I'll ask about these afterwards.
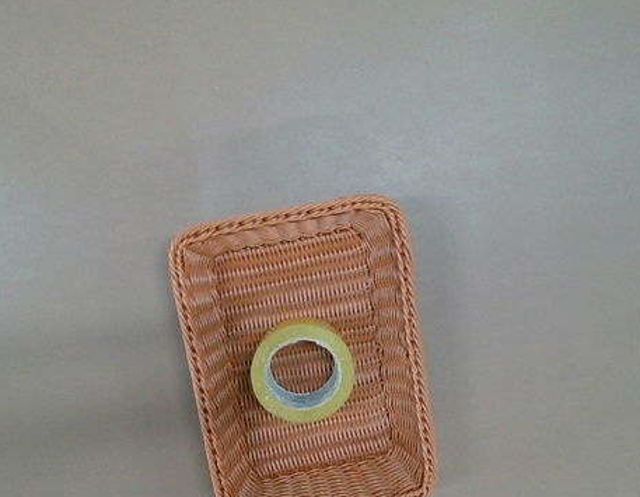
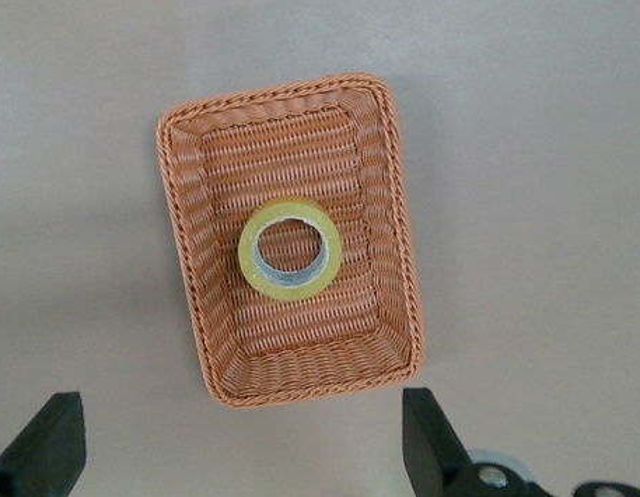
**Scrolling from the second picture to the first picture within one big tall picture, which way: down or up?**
up

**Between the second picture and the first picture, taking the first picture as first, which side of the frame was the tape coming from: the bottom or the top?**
the bottom

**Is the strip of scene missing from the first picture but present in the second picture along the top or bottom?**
bottom

